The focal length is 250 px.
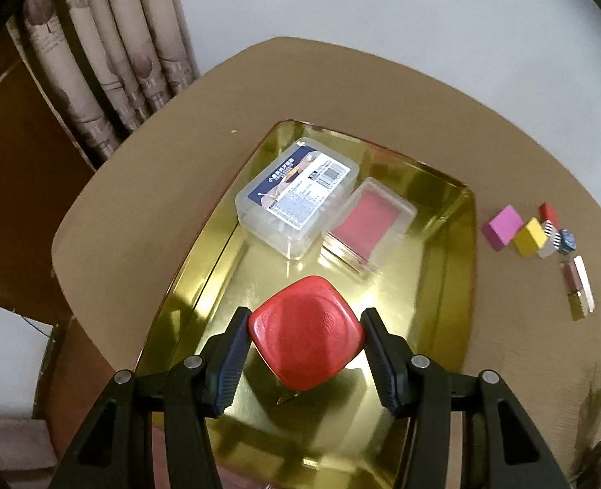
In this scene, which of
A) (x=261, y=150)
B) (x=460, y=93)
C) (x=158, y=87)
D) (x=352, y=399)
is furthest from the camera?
(x=158, y=87)

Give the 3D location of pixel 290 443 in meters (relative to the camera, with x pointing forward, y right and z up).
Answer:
(0.135, -0.008, -0.138)

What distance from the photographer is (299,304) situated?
4.07 inches

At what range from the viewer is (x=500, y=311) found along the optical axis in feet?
0.578

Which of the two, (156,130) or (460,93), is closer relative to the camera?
(156,130)

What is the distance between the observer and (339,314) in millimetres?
101

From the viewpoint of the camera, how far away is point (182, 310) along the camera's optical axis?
0.150 meters

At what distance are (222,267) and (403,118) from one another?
0.284 meters

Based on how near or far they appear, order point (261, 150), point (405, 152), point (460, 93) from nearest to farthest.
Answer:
point (261, 150), point (405, 152), point (460, 93)

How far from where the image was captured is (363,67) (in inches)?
13.60

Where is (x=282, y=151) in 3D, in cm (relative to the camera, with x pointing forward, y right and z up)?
(19.9, -1.6, 7.8)

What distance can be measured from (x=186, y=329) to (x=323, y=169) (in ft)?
0.516

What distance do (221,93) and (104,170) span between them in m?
0.190

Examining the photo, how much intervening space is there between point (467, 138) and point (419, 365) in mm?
344

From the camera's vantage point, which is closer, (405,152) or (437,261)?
(437,261)

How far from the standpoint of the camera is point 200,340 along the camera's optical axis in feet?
0.537

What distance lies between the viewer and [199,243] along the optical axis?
149mm

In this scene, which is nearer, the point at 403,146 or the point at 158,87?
the point at 403,146

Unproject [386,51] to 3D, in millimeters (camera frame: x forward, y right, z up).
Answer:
(355, 162, 372)

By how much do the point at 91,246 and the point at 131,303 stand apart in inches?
3.53

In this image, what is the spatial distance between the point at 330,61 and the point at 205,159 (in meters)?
0.295

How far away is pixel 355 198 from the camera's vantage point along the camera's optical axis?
0.189 m

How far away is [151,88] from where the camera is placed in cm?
51.3
